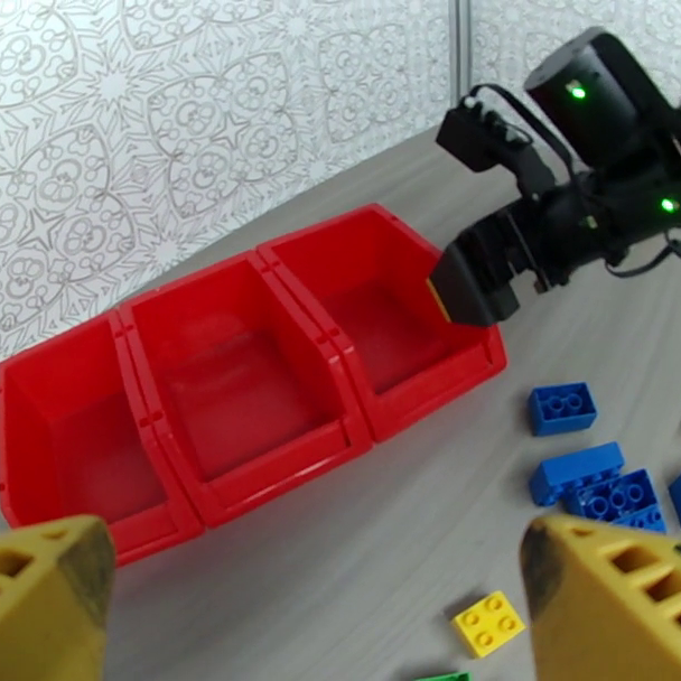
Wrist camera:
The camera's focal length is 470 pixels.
Sweeping your gaze down the frame from its upper edge, which would you notice first, the blue brick at (563, 474) or the yellow brick at (488, 623)?
Options: the blue brick | the yellow brick
the blue brick

Which is more likely to get stuck when fed through a small hole, the yellow brick at (488, 623) or the red tray at (246, 389)?
Options: the yellow brick | the red tray
the red tray

If the picture loses rows of pixels from its top, does the yellow brick at (488, 623) outlast the blue brick at (563, 474)?
Options: no | yes
yes

Which would hide a larger part of the camera image when carried close to the lens, the red tray at (246, 389) or the blue brick at (563, 474)?
Options: the blue brick | the red tray
the red tray

Going by the picture, should the blue brick at (563, 474) be shifted left or right to make it less off-centre?
Options: left | right
left

